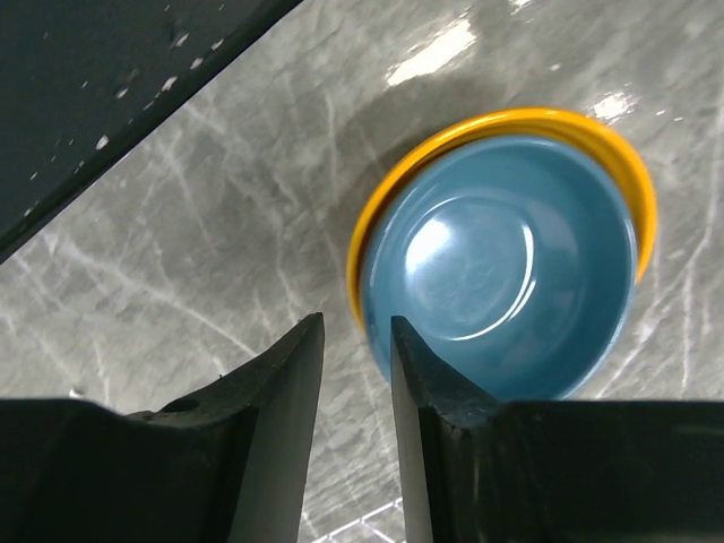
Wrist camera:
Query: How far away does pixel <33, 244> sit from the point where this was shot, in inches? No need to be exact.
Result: Roughly 8 in.
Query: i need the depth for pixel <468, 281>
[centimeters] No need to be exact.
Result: The camera is 22 cm from pixel <468, 281>.
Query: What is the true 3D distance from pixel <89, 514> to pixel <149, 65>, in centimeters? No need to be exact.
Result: Looks like 18 cm.
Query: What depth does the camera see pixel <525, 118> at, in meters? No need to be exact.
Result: That's 0.16 m.
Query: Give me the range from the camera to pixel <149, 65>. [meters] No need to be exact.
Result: Depth: 0.17 m.
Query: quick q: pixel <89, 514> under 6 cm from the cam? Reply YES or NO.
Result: YES.
